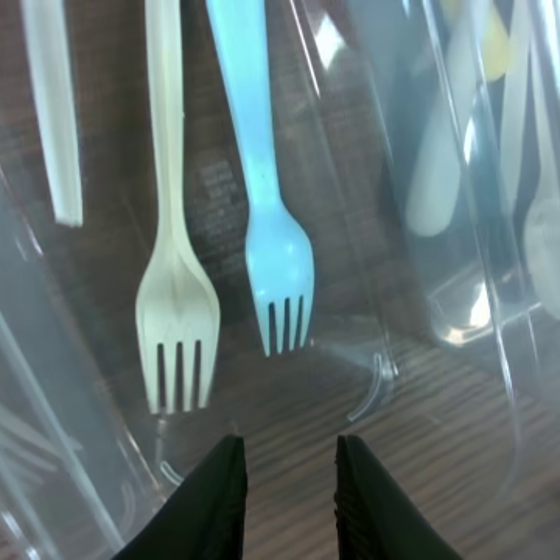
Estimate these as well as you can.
Question: Is the white fork located at [178, 313] farther from the gripper's fingertips than 160mm, taking the shortest straight path?
Answer: No.

Question: The white fork located at [178, 313] needs to end up where the blue fork located at [279, 246] is; how far left/right, up/down and forward/back should it go by the camera's axes? Report lengths in millimetres.
Answer: Right 32mm; up 23mm; forward 18mm.

